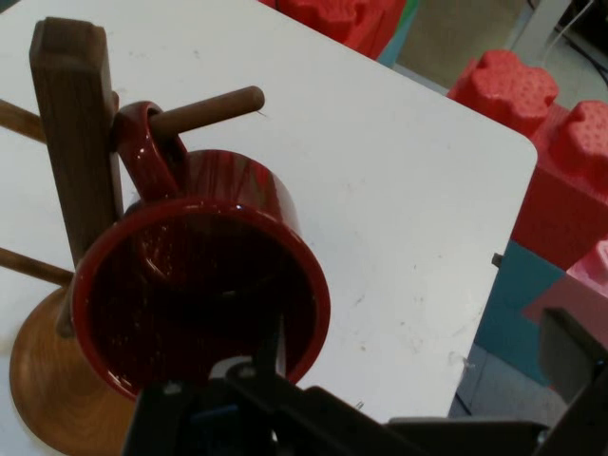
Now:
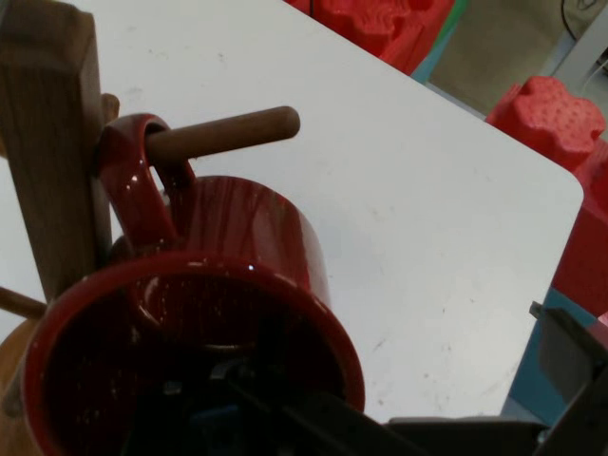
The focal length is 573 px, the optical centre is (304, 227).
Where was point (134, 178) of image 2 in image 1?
[142, 150]
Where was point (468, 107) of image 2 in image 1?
[437, 85]
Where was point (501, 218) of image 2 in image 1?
[462, 181]
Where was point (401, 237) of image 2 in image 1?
[373, 205]
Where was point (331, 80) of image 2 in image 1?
[299, 67]
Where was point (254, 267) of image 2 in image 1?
[240, 206]
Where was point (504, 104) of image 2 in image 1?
[464, 79]
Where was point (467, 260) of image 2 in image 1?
[434, 221]
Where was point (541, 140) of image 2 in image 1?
[499, 109]
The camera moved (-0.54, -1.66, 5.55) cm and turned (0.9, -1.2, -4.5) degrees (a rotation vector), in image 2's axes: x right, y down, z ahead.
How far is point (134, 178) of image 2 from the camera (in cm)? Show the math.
Same point in image 1: (142, 150)
Lens distortion: small
Without the rotation = (142, 150) rotated by (-0.9, 1.2, 4.5) degrees = (161, 148)
Disparity in y = 148 − 178 = -30 px
Pixels from centre = 148 − 227 = -79 px
Depth = (focal length × move down − pixels from centre × move ahead) / disparity = (573 × (-1.66) − (-79) × 5.55) / (-30) = (-951.18 − (-438.45)) / (-30) = -512.73 / (-30) = 17.1 cm
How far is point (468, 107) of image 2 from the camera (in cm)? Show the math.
Same point in image 1: (437, 85)
Lens distortion: small
Without the rotation = (437, 85) rotated by (-0.9, 1.2, 4.5) degrees = (460, 105)
Disparity in x = 460 − 468 = -8 px, too small to triangulate
Depth ≈ 151.7 cm
